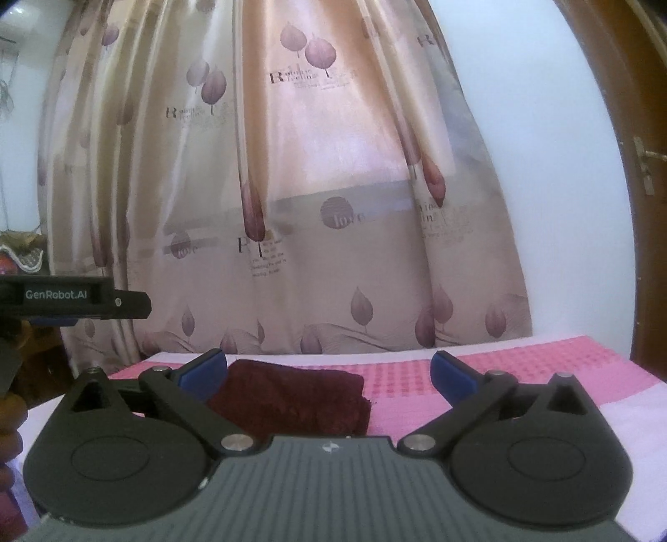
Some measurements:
the spot at (103, 170) depth estimate:
76.8 centimetres.
the spot at (432, 338) depth estimate:
66.6 centimetres.
the leaf-printed curtain at (292, 188) depth estimate:
70.7 centimetres.
the spot at (320, 269) depth estimate:
71.2 centimetres.
the spot at (189, 300) depth estimate:
78.7 centimetres.
the spot at (315, 332) depth estimate:
72.7 centimetres.
the spot at (432, 338) to the spot at (103, 170) straight line:
109.0 centimetres.
the spot at (340, 357) camera range:
69.5 centimetres.
